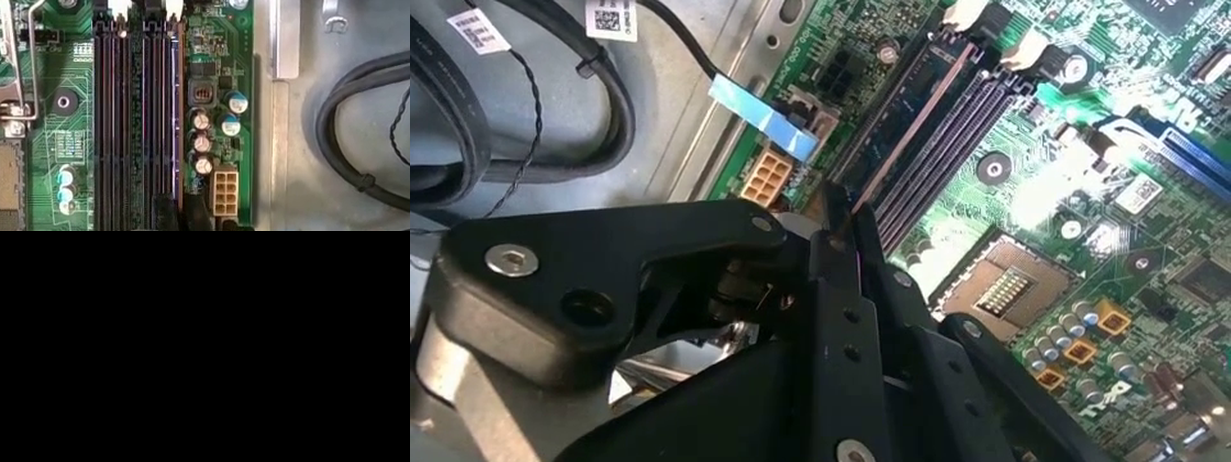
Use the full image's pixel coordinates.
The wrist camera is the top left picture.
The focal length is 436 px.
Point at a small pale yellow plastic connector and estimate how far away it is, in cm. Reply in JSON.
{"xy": [222, 191], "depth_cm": 17.7}
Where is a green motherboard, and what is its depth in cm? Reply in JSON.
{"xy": [233, 52], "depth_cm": 18.6}
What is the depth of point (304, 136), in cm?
20.2
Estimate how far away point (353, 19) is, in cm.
19.9
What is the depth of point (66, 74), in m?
0.184
